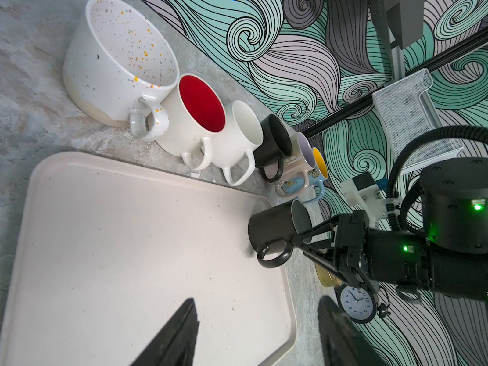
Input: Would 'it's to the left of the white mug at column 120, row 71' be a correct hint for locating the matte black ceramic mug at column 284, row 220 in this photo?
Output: No
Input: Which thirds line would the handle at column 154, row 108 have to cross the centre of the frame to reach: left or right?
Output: Right
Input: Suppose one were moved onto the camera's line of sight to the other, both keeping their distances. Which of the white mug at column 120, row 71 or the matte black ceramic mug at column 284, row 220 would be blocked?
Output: The matte black ceramic mug
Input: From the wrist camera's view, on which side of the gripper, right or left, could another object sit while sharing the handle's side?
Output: Left
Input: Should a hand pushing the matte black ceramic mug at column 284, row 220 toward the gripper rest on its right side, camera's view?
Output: Yes
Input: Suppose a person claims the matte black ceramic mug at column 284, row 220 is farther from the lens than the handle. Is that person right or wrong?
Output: Right
